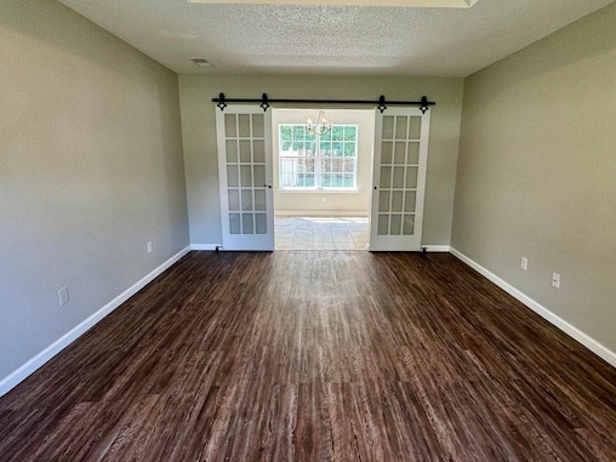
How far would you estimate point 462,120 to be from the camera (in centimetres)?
414

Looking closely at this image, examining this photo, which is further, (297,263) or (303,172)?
(303,172)

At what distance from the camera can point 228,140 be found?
436 cm

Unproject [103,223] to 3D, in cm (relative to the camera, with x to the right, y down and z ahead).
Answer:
(-177, -7, 274)

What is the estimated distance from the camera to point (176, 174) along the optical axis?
13.6 ft

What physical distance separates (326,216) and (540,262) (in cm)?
506

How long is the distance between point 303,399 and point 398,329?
3.55ft

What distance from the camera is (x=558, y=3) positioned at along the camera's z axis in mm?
1963

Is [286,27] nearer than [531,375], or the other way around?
[531,375]

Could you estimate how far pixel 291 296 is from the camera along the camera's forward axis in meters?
3.23

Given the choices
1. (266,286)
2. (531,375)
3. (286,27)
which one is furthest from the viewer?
(266,286)

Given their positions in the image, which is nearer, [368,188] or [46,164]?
[46,164]

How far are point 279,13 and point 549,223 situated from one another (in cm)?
282

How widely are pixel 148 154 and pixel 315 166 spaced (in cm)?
460

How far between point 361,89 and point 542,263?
298 cm

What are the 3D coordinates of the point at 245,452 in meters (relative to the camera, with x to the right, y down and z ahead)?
(-0.29, 1.05, 1.55)

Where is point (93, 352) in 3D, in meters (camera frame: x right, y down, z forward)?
(-1.54, 0.87, 2.34)

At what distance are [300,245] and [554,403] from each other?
3.66 meters

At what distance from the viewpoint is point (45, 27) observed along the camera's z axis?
2.04 m

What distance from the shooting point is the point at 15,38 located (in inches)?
72.5

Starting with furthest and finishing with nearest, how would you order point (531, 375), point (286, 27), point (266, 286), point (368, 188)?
point (368, 188), point (266, 286), point (286, 27), point (531, 375)

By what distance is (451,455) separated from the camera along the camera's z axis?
4.97 ft

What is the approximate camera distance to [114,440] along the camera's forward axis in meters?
1.63
